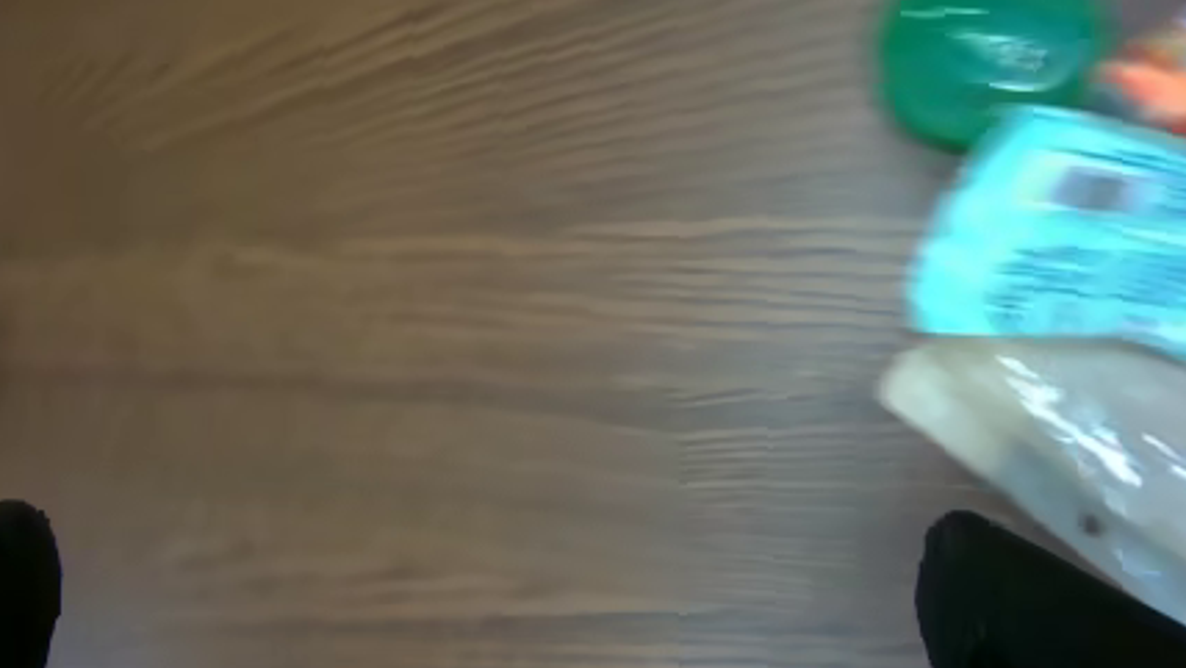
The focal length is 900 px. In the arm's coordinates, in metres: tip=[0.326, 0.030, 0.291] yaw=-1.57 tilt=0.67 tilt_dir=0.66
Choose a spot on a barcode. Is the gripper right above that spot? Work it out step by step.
Barcode: at (1095, 189)
Going straight down, the gripper lands at: (819, 371)
Offset right in the picture ≈ 0.083 m
Offset up in the picture ≈ 0.058 m
Picture right, in the arm's axes = (cos(yaw), sin(yaw)) = (cos(-1.57), sin(-1.57)) = (0.001, -1.000)
Picture up, in the arm's axes = (-sin(yaw), cos(yaw)) = (1.000, 0.001)
Move = offset right * picture right + offset up * picture up = 0.083 * (0.001, -1.000) + 0.058 * (1.000, 0.001) = (0.058, -0.083) m
New position = tip + move = (0.326, 0.030) + (0.058, -0.083) = (0.384, -0.053) m
Length of the move = sqrt(0.058^2 + (-0.083)^2) = 0.101 m
Lined up (within 0.02 m)? 0.101 >= 0.02, so no
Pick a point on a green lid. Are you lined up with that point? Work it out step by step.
Green lid: at (990, 42)
Going straight down, the gripper lands at: (819, 371)
Offset right in the picture ≈ 0.061 m
Offset up in the picture ≈ 0.106 m
Picture right, in the arm's axes = (cos(yaw), sin(yaw)) = (cos(-1.57), sin(-1.57)) = (0.001, -1.000)
Picture up, in the arm's axes = (-sin(yaw), cos(yaw)) = (1.000, 0.001)
Move = offset right * picture right + offset up * picture up = 0.061 * (0.001, -1.000) + 0.106 * (1.000, 0.001) = (0.106, -0.061) m
New position = tip + move = (0.326, 0.030) + (0.106, -0.061) = (0.432, -0.031) m
Length of the move = sqrt(0.106^2 + (-0.061)^2) = 0.122 m
Lined up (within 0.02 m)? 0.122 >= 0.02, so no
